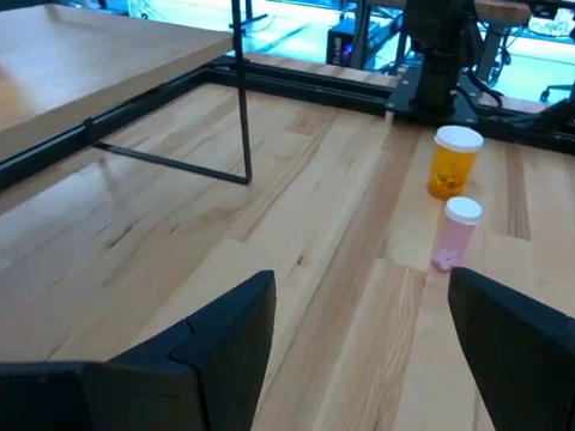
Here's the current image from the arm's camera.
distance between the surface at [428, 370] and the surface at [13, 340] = 27 centimeters
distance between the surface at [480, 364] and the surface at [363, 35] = 198 centimeters
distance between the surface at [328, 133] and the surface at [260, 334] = 45 centimeters
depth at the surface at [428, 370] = 24 centimeters
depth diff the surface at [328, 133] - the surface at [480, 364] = 43 centimeters
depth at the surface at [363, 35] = 182 centimeters
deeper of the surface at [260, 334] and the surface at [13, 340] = The surface at [13, 340]
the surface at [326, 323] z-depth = 28 centimeters
